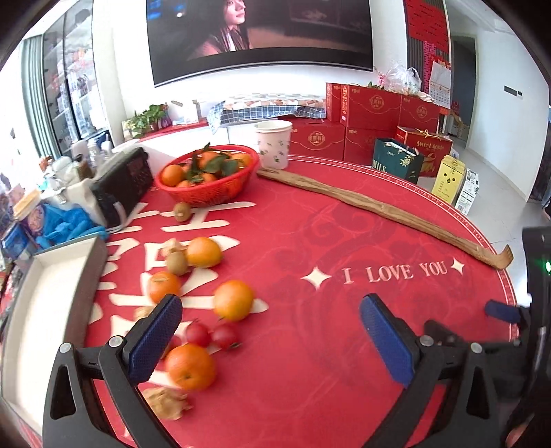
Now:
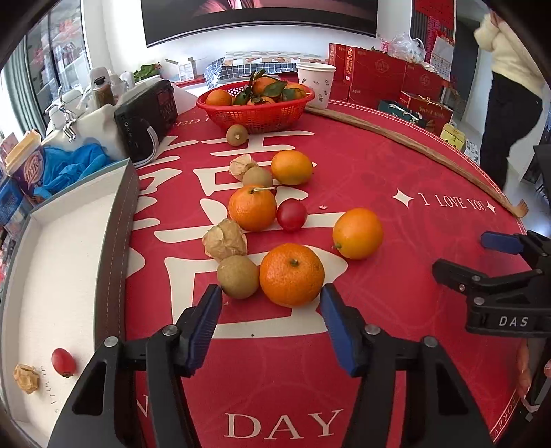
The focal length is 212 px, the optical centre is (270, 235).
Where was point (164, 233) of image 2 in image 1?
[116, 297]
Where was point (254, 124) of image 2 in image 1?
[195, 201]
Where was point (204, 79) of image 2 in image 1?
[207, 123]
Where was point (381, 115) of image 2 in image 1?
[346, 168]
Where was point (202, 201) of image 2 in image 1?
[142, 274]
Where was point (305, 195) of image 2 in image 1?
[215, 276]
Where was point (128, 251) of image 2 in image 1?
[91, 305]
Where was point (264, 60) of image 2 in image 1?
[263, 103]
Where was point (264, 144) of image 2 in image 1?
[205, 219]
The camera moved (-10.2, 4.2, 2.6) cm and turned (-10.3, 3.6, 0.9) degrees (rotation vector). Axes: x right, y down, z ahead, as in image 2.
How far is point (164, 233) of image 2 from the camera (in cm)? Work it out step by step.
In image 1: (116, 297)
Lens distortion: too large to triangulate
Depth ~ 16.4 cm
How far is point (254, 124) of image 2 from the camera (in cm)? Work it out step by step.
In image 1: (195, 201)
Lens distortion: too large to triangulate
Depth ~ 23.4 cm
